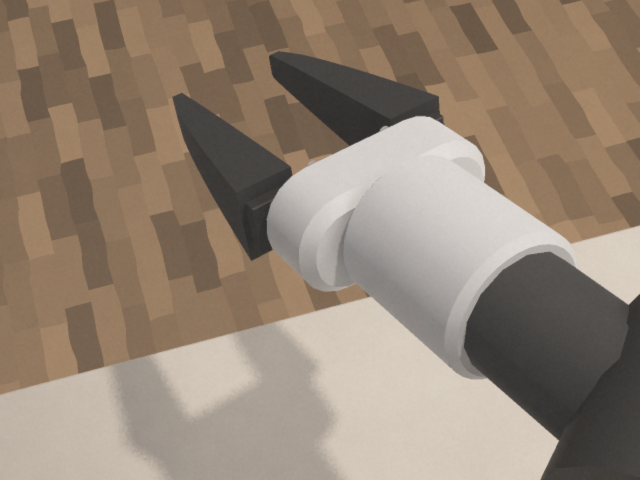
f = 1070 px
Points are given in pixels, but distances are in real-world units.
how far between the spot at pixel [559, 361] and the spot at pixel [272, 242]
approx. 13 centimeters
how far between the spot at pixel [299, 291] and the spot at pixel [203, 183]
approx. 24 centimeters
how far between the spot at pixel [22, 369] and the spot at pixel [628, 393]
approx. 119 centimeters
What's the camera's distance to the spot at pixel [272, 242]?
approx. 40 centimeters
